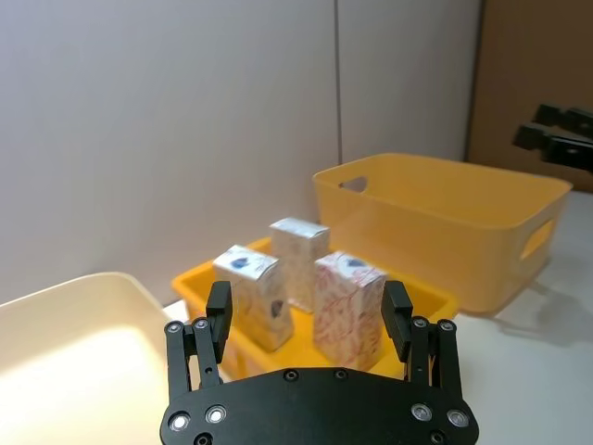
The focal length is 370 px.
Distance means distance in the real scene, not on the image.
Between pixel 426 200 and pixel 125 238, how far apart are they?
474 mm

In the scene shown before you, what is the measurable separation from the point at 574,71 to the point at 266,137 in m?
0.621

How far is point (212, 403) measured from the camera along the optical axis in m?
0.116

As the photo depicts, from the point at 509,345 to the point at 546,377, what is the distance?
0.044 metres

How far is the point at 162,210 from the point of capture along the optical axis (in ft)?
1.446

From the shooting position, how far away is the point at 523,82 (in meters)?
0.753

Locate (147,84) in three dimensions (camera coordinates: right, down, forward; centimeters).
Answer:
(-15.9, -15.0, 39.0)

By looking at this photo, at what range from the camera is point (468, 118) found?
2.887ft

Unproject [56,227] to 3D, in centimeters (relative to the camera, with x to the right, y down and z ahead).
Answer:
(-24.5, 0.4, 37.1)

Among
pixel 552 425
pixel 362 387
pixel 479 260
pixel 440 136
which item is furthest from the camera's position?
pixel 440 136

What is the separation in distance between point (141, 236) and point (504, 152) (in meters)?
0.790

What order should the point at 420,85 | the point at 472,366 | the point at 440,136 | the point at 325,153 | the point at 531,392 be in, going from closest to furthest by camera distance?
the point at 531,392 → the point at 472,366 → the point at 325,153 → the point at 420,85 → the point at 440,136

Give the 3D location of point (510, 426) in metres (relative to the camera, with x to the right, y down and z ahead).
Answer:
(0.176, 0.165, 0.294)

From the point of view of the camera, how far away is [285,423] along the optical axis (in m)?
0.110

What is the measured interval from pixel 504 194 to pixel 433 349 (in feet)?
1.501

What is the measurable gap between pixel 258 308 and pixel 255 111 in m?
0.270

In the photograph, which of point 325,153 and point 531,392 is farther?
point 325,153

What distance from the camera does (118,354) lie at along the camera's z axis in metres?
0.391

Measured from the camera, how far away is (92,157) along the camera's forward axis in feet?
1.228

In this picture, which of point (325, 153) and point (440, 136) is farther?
point (440, 136)

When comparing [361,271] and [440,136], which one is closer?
[361,271]

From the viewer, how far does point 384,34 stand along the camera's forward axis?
61.0 cm

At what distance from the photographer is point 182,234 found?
468mm
